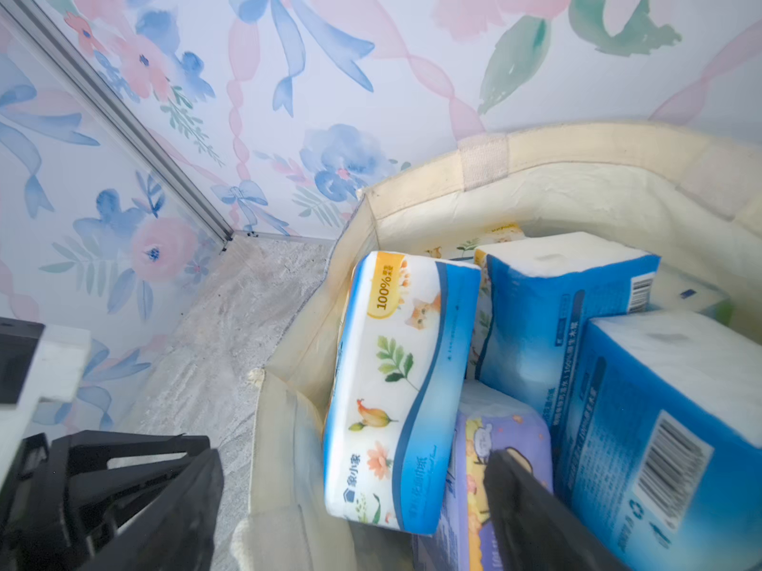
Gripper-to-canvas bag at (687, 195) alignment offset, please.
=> 0.203 meters to the right, 0.046 meters up
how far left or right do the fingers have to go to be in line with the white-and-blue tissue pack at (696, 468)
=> 0.137 meters to the right
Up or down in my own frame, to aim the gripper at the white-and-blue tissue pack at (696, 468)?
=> Down
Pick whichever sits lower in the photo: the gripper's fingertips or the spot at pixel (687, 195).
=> The gripper's fingertips
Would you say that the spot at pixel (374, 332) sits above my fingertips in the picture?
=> Yes
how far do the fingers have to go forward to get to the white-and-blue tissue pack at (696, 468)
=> Around 0.025 meters
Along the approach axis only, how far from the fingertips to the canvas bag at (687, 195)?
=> Around 0.142 meters
